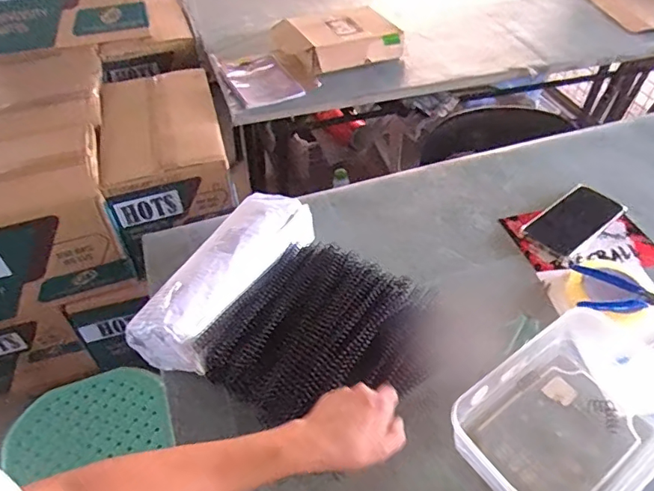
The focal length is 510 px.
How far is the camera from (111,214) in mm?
1152

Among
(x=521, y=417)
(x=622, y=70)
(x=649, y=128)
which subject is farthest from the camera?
(x=622, y=70)

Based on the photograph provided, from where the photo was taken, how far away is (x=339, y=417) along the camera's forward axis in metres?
0.44

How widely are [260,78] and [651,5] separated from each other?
1.49m

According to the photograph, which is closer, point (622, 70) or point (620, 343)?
point (620, 343)

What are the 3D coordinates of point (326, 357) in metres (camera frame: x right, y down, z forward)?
(0.000, 0.123, 0.556)

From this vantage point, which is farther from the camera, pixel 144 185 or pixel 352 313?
pixel 144 185

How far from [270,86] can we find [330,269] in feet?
3.09

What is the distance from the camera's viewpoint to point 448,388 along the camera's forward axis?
575 mm

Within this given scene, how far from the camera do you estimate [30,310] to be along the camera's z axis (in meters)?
1.28

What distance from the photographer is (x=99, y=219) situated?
45.14 inches

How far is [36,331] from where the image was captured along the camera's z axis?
1.34 metres

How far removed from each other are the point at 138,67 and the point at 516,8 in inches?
51.84

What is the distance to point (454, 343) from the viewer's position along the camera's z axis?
62.0 cm

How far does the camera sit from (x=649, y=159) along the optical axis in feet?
2.99

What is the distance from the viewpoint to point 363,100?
1361mm

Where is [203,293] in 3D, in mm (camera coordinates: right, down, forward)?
(-142, 54, 578)

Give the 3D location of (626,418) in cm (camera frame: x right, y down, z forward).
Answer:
(33.0, 19.1, 55.7)

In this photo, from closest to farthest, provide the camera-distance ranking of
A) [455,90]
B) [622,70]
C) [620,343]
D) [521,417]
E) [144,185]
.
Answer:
1. [521,417]
2. [620,343]
3. [144,185]
4. [455,90]
5. [622,70]

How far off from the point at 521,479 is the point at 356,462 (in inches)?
7.70

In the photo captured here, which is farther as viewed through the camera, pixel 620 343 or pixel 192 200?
pixel 192 200

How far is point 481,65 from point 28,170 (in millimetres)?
1206

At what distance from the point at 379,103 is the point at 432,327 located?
35.98 inches
